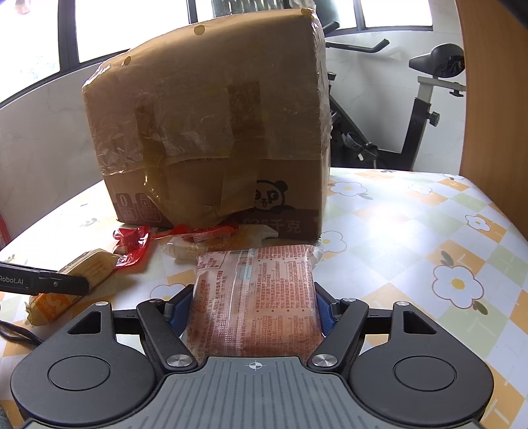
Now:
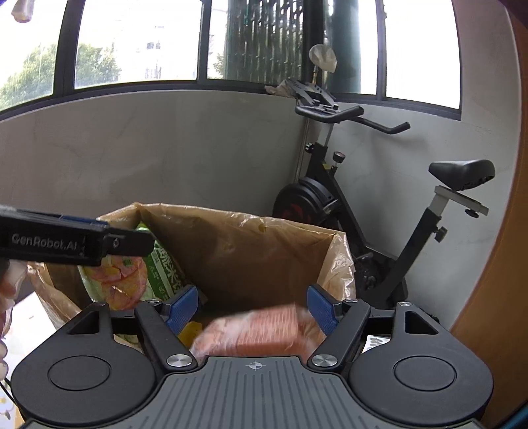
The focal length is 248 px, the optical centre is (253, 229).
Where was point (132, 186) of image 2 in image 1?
hidden
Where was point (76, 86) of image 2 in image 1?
[80, 60]
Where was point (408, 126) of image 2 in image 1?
[387, 42]
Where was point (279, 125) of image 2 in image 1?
hidden
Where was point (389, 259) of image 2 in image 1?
[394, 153]
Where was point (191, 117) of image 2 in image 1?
hidden
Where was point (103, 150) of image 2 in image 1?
hidden
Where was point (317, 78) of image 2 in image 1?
hidden
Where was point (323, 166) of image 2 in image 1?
hidden
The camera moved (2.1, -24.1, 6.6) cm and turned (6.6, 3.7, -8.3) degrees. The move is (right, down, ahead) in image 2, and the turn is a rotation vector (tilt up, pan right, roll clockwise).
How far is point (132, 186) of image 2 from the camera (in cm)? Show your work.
In image 1: hidden, so can't triangulate
Estimated depth ~ 106.6 cm
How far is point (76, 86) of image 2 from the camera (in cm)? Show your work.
In image 1: (80, 60)
Lens distortion: too large to triangulate
Estimated depth ~ 84.5 cm
